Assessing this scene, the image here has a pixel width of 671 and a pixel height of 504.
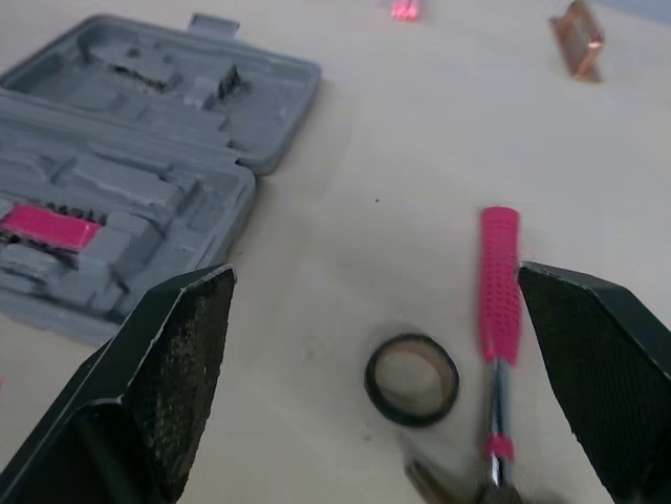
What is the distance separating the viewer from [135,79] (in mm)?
307

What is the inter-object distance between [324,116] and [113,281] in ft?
0.62

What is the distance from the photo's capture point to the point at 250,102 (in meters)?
0.30

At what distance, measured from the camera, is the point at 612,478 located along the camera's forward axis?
0.07 meters

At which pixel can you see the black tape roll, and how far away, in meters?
(411, 380), 0.189 meters

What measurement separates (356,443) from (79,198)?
193 mm

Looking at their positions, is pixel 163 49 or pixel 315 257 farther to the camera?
pixel 163 49

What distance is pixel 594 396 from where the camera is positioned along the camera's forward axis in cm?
7.1

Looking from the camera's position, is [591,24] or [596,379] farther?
[591,24]

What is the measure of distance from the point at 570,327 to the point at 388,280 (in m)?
0.14

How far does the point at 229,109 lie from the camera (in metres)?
0.29

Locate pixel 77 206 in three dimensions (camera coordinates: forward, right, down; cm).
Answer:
(22.2, -14.0, -2.4)

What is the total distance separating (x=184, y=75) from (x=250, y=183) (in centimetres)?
14.0

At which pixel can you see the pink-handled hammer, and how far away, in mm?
[499, 282], 216 mm

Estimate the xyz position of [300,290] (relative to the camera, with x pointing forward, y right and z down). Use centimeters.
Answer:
(21.3, -1.8, 2.0)

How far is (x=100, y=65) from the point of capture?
31.4 centimetres

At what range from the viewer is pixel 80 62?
12.34 inches

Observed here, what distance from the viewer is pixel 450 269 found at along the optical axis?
23.0 cm

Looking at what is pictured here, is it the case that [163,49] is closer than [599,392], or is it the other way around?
[599,392]
